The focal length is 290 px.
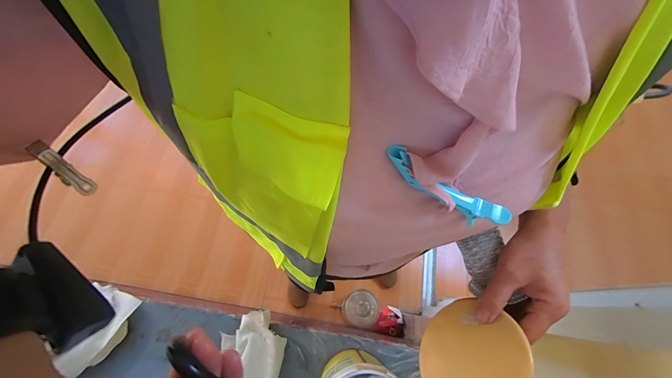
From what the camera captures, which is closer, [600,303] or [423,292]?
[600,303]

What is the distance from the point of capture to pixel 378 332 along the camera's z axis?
3.265ft

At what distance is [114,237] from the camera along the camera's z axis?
1305mm

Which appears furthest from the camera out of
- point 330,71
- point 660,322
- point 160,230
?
point 160,230

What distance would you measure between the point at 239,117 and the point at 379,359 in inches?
20.77

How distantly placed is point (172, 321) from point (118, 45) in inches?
21.29

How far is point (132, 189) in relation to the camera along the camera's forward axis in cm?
137.5

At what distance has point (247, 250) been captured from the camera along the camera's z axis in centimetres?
141.8

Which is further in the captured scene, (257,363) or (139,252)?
(139,252)

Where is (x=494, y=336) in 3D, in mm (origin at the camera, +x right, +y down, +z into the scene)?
(167, 154, 303)

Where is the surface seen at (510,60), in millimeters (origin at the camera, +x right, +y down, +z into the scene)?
(90, -66, 148)

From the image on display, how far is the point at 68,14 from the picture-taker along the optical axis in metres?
0.143

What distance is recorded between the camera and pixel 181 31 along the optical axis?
0.137 m

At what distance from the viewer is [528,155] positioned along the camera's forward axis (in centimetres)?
23.2

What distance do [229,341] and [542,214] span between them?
0.542 metres

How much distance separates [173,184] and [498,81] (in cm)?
163.2

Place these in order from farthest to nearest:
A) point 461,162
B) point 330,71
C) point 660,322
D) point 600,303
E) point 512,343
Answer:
point 600,303
point 660,322
point 512,343
point 461,162
point 330,71

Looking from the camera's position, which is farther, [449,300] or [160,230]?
[160,230]

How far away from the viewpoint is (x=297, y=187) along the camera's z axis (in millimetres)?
178

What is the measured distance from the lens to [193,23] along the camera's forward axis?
0.442 ft

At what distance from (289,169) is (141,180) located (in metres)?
1.534

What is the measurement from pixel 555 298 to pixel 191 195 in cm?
157.8

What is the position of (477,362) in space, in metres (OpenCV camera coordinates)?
(0.147, 0.180, 0.299)
